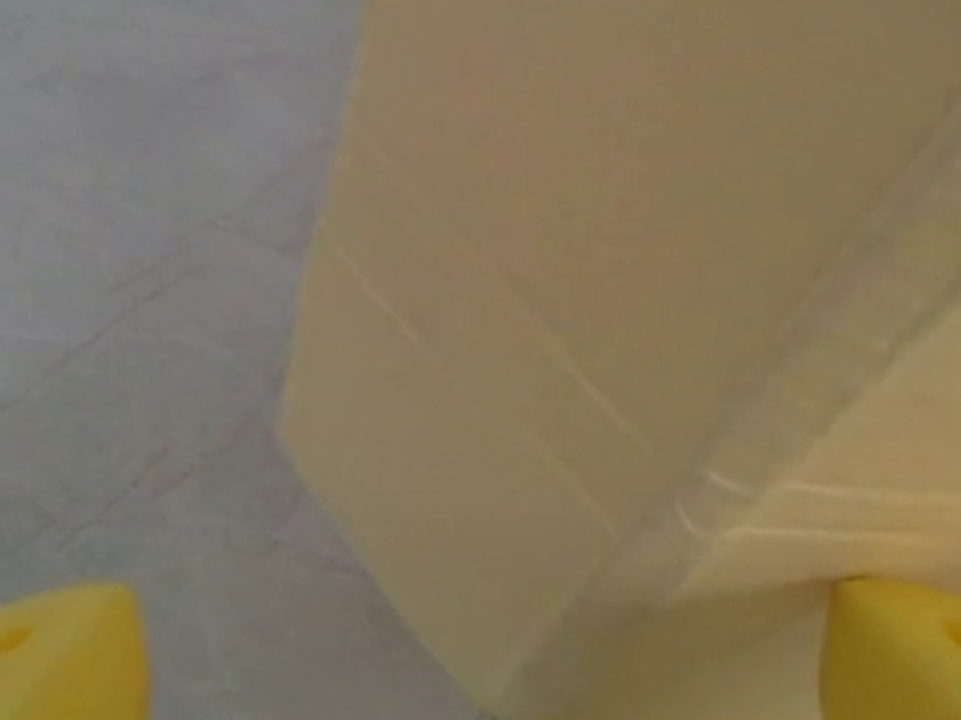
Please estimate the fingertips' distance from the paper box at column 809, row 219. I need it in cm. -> 5.0 centimeters.
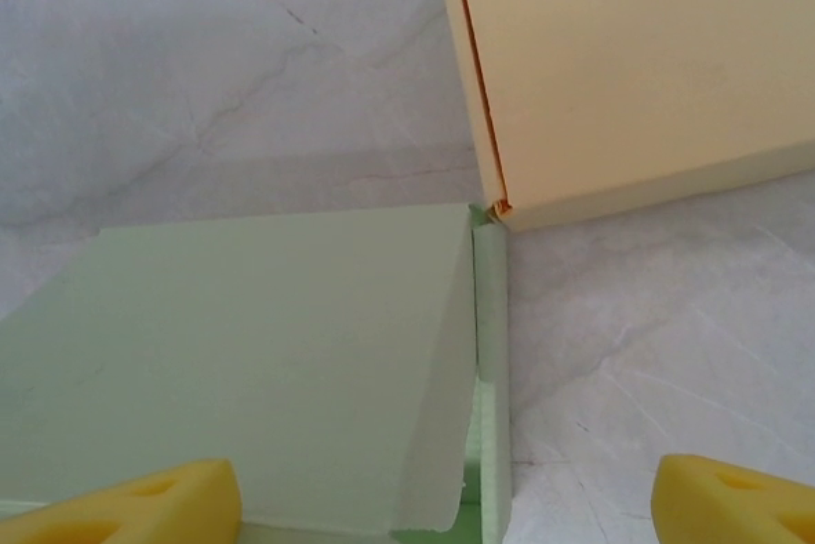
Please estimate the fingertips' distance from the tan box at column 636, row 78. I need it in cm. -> 12.1 centimeters.
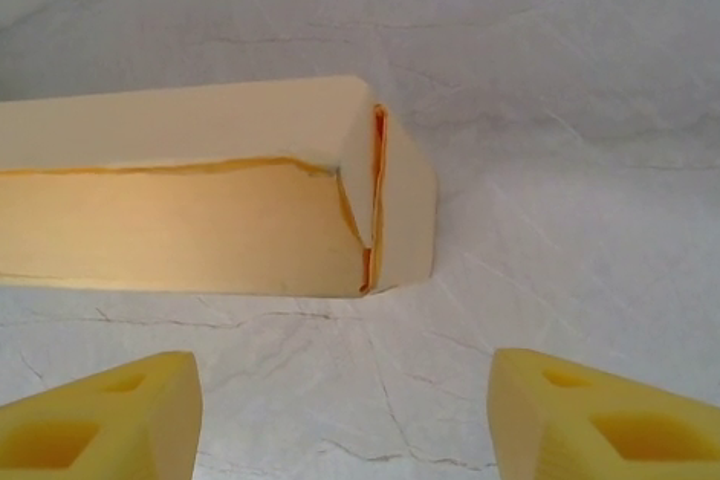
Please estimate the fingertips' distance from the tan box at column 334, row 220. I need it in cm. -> 3.7 centimeters.
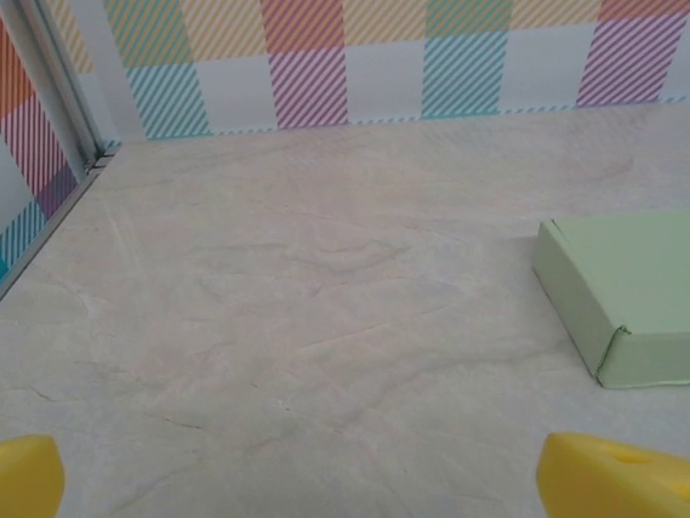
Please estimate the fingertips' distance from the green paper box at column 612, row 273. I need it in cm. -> 25.4 centimeters.
